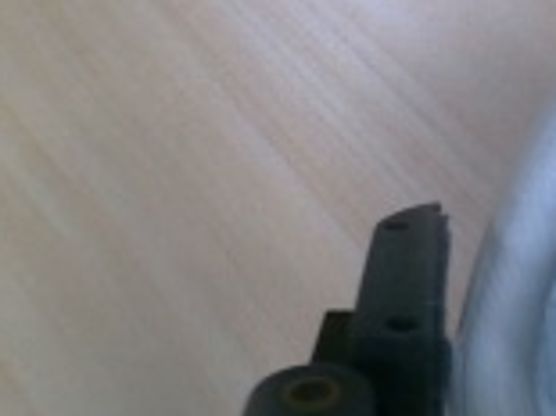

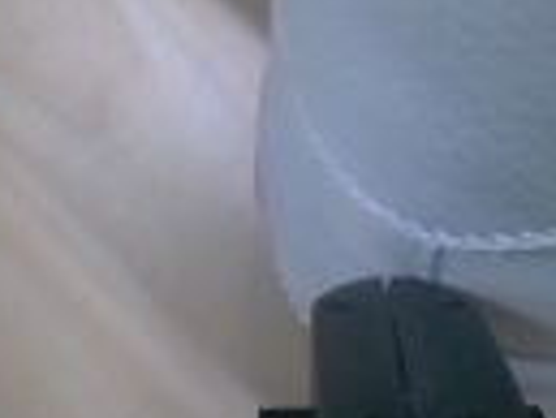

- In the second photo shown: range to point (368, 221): 4.4 inches
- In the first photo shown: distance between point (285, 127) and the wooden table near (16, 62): 2.9 inches
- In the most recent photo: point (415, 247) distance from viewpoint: 4.2 inches
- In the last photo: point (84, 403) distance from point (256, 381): 1.3 inches
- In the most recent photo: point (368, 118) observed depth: 4.2 inches
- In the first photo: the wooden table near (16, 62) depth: 8.7 inches
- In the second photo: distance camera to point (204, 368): 6.8 inches
